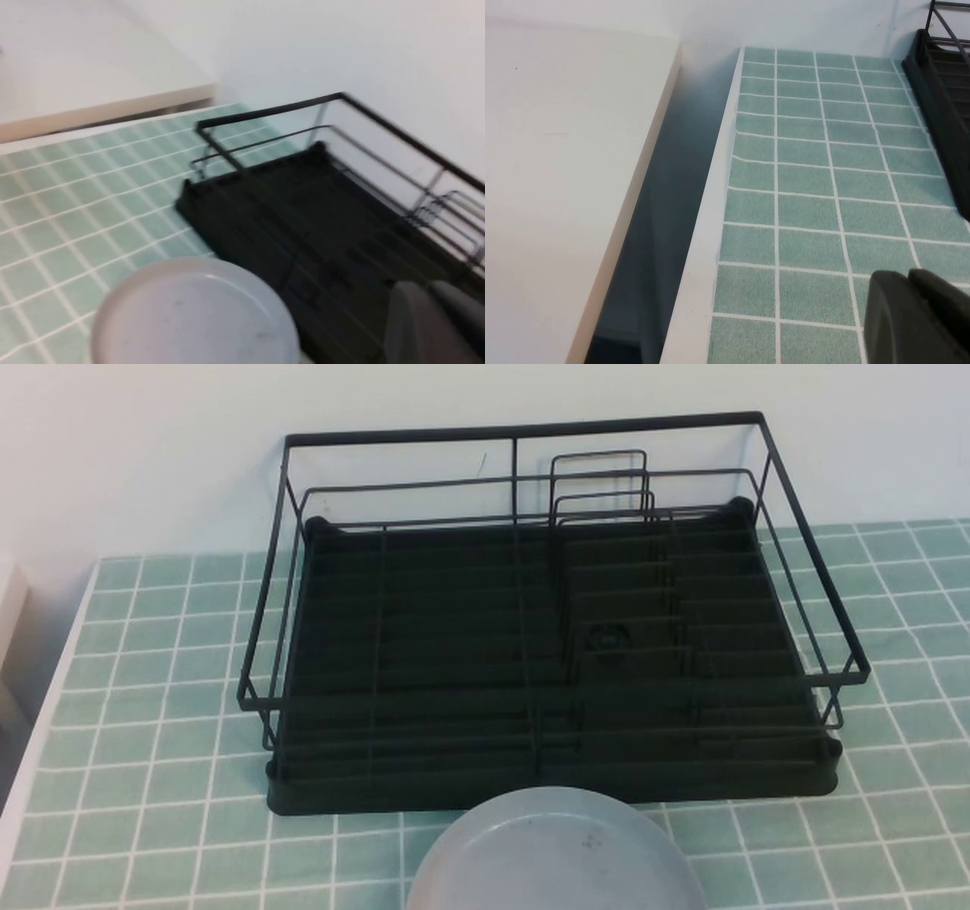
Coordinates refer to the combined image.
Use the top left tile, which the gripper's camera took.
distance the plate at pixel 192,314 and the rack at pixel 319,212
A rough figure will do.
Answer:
27 centimetres
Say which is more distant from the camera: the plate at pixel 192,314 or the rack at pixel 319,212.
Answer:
The rack
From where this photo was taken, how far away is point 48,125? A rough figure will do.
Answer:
66 centimetres
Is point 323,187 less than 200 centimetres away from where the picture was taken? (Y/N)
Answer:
Y
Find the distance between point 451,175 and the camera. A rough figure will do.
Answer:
61 centimetres
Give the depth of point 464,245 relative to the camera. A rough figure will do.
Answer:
63 centimetres
